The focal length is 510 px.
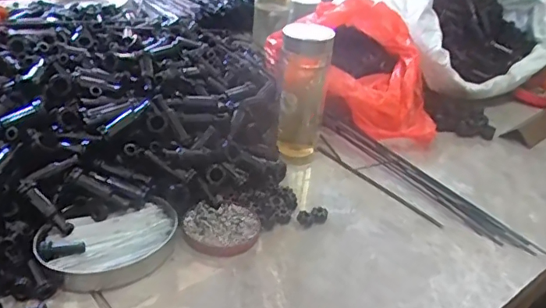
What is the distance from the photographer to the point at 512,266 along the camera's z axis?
21.56 inches

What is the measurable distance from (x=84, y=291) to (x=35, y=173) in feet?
0.455

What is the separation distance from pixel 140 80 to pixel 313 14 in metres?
0.434

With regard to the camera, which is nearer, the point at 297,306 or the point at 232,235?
the point at 297,306

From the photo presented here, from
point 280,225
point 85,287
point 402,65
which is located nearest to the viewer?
point 85,287

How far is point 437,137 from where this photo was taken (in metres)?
0.798

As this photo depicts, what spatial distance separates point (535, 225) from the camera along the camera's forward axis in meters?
0.619

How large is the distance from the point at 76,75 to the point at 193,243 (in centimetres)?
26.5

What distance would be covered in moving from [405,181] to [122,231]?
35.0 cm

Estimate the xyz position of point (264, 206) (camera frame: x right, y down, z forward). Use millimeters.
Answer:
(-10, 59, 581)

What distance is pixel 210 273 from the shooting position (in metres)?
0.497

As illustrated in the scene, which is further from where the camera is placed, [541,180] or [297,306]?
[541,180]

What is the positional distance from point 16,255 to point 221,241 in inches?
7.46

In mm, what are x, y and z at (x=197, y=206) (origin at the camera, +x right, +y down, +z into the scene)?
(-83, 58, 566)

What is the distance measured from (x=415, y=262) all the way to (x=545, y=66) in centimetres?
56.7

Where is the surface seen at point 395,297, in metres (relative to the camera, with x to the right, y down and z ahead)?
(0.119, 0.138, 0.498)

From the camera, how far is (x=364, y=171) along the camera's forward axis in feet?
2.262

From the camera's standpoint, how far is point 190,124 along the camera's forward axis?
62.7 cm

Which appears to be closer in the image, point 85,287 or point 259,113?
point 85,287

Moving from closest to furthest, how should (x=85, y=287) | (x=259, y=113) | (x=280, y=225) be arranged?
(x=85, y=287) < (x=280, y=225) < (x=259, y=113)

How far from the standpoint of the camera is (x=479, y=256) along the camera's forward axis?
22.27 inches

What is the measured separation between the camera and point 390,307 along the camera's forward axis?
0.487m

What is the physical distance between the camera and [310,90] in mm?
639
